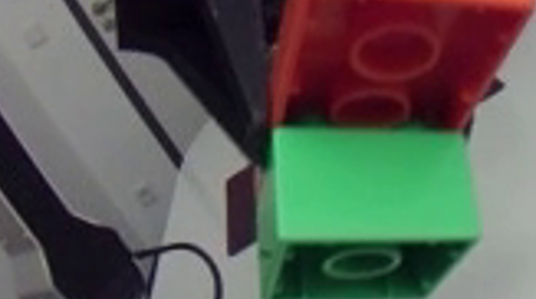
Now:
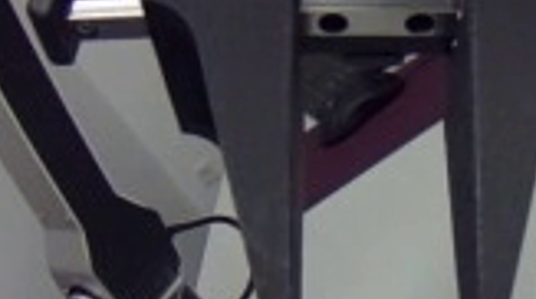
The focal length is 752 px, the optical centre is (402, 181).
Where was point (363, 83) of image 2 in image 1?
hidden
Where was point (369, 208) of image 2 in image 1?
hidden
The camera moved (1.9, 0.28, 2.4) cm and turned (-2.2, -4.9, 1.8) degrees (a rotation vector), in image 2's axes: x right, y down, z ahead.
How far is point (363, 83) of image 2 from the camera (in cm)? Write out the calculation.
Same point in image 1: hidden, so can't triangulate
Estimated depth ≈ 94.7 cm
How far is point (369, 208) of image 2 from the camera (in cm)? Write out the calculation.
Same point in image 1: hidden, so can't triangulate
Estimated depth ≈ 69.9 cm
